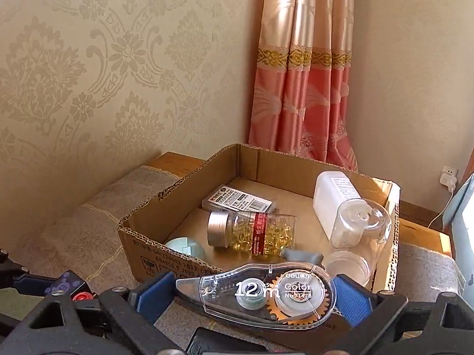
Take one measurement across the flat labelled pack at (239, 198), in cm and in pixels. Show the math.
Physical size ~ 8.4 cm
Edge pixels: (206, 198), (267, 199)
Size in pixels = sqrt((267 - 206)**2 + (199 - 198)**2) = 61 px
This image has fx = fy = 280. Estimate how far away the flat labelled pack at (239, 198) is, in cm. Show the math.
Depth = focal length * physical size / size in pixels = 280 * 8.4 / 61 = 38.6 cm
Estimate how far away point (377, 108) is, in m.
1.194
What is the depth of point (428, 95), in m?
1.051
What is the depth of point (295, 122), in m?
0.857
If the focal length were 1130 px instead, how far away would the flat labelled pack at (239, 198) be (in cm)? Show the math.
Depth = focal length * physical size / size in pixels = 1130 * 8.4 / 61 = 155.6 cm
